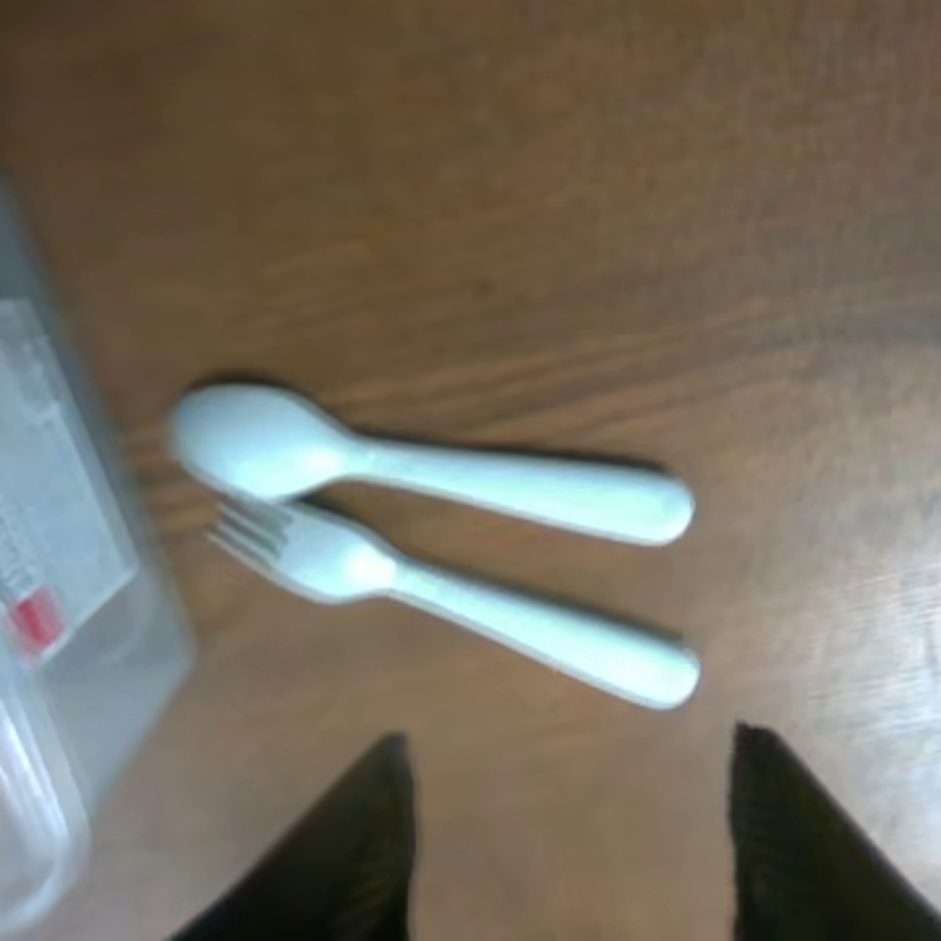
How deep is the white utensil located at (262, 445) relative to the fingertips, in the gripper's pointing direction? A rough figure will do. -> 16 centimeters.
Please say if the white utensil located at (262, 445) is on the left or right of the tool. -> Left.
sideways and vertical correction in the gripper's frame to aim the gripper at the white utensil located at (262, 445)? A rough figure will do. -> Left 9 centimeters / down 3 centimeters.
